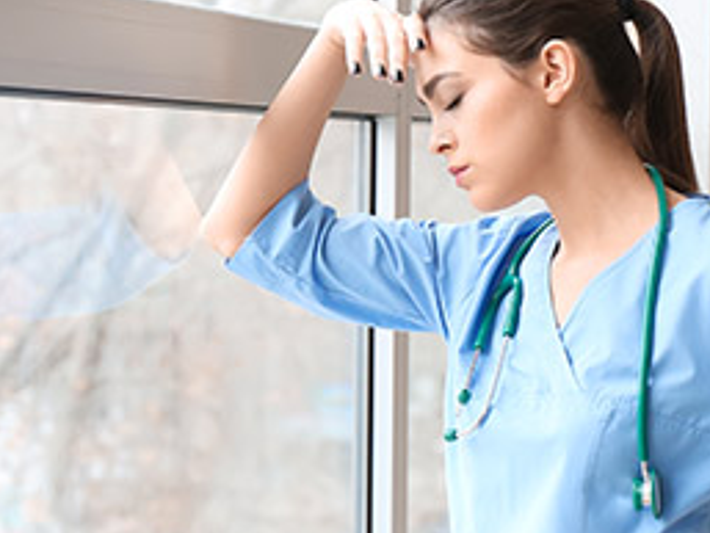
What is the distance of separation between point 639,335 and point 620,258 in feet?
0.23

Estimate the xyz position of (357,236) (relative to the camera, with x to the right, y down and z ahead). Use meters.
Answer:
(0.00, -0.03, 1.45)

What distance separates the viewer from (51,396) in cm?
130

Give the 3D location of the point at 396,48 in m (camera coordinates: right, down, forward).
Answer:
(0.03, -0.16, 1.31)

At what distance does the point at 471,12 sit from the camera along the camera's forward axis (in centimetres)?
130

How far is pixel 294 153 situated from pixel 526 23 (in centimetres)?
23

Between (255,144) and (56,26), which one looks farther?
(255,144)

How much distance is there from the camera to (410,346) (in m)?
1.93

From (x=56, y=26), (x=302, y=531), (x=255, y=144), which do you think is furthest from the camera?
(x=302, y=531)

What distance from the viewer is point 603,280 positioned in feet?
4.30

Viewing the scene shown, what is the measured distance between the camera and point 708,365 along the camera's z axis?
1255 mm

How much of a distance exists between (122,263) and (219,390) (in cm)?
20

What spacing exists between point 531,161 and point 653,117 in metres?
0.11

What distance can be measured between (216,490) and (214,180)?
28cm

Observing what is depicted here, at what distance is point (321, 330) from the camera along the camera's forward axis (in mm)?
1751

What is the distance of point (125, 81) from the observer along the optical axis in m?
1.30

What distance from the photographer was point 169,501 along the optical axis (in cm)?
148

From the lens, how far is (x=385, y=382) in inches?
71.7

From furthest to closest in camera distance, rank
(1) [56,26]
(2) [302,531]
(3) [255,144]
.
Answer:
(2) [302,531]
(3) [255,144]
(1) [56,26]

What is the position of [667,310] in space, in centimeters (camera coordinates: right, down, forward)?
(22, 3, 126)

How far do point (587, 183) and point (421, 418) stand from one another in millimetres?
777

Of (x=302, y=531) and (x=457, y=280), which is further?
(x=302, y=531)
